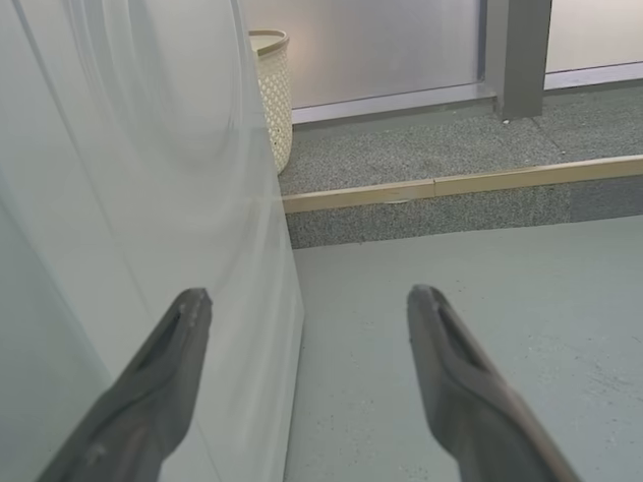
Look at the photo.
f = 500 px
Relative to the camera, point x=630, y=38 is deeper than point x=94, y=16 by 84.6 centimetres.
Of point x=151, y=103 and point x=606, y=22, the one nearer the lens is point x=151, y=103.
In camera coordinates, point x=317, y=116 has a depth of 115.2 centimetres.
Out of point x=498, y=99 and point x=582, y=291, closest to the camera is point x=582, y=291.
